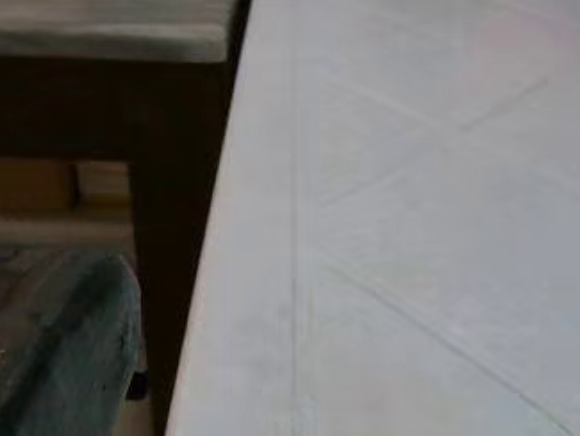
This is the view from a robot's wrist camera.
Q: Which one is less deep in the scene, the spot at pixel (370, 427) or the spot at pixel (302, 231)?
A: the spot at pixel (370, 427)
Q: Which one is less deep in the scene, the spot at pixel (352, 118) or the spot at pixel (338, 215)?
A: the spot at pixel (338, 215)
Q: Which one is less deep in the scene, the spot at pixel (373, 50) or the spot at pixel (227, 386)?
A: the spot at pixel (227, 386)
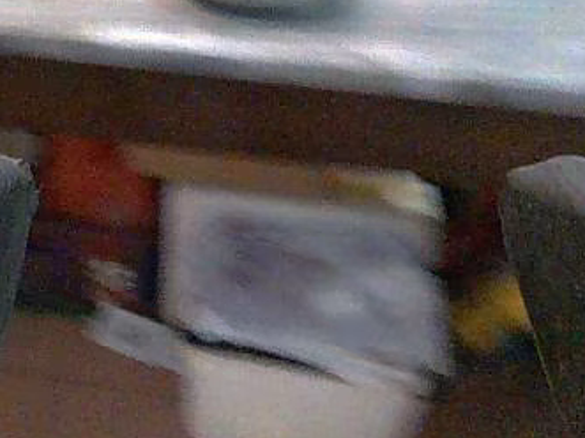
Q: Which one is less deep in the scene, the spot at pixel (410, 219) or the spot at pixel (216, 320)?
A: the spot at pixel (216, 320)
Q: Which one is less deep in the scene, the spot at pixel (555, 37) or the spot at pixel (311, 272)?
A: the spot at pixel (555, 37)
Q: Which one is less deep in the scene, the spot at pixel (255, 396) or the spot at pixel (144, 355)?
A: the spot at pixel (255, 396)
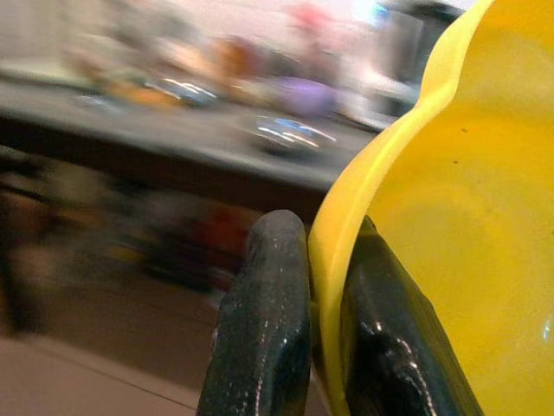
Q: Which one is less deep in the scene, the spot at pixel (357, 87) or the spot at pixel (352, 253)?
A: the spot at pixel (352, 253)
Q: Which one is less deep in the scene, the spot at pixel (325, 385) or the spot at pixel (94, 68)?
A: the spot at pixel (325, 385)
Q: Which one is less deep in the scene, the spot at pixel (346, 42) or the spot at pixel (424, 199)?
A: the spot at pixel (424, 199)
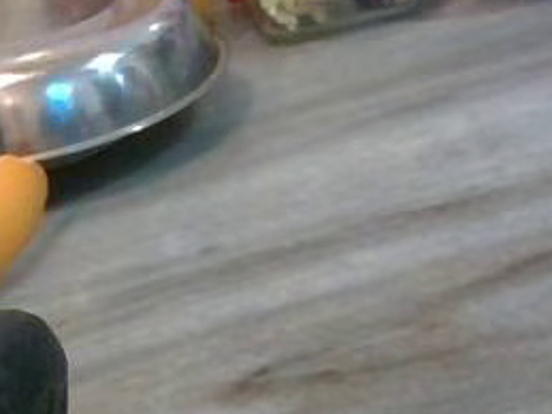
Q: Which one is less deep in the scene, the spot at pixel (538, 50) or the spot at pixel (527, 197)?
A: the spot at pixel (527, 197)
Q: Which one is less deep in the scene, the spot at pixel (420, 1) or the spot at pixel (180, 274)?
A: the spot at pixel (180, 274)
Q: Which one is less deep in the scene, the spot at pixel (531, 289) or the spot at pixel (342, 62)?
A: the spot at pixel (531, 289)
